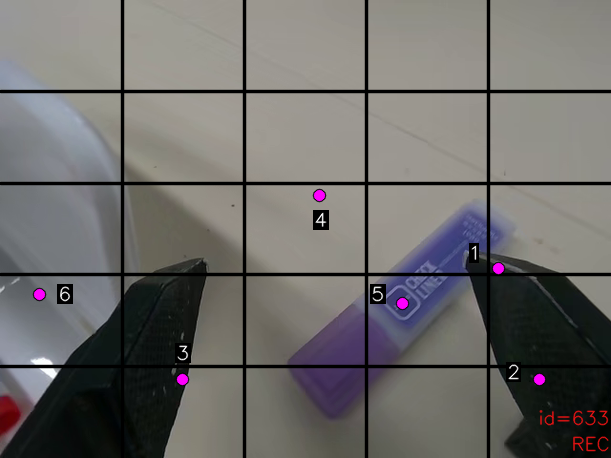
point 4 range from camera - 19.7 cm
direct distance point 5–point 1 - 6.9 cm
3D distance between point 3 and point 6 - 12.2 cm
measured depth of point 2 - 7.0 cm
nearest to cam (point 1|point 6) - point 1
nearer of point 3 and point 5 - point 3
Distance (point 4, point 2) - 14.0 cm
